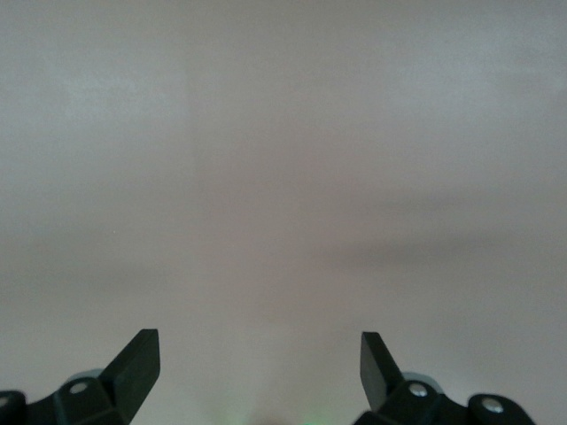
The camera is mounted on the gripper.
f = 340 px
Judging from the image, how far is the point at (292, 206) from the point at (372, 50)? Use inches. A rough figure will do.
approx. 10 in
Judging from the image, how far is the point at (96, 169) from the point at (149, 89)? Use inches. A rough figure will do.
approx. 6 in
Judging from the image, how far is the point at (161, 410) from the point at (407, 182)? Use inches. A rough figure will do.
approx. 24 in
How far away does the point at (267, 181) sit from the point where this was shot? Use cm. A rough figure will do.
approx. 54 cm
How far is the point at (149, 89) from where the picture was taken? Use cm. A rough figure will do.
approx. 50 cm
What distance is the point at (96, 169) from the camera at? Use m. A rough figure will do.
approx. 0.53 m
